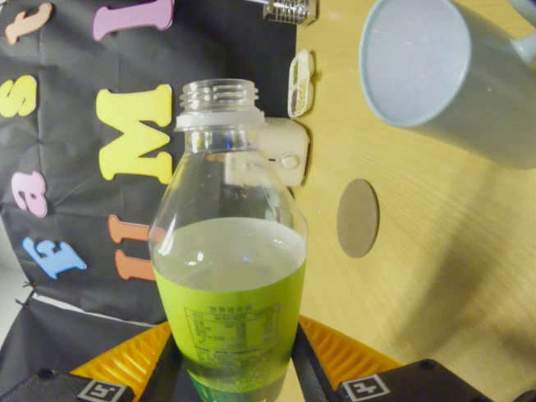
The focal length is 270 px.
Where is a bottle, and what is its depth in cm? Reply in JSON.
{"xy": [227, 233], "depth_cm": 8.5}
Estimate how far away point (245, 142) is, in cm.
9.4
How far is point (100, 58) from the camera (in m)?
0.577
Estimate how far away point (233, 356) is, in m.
0.094
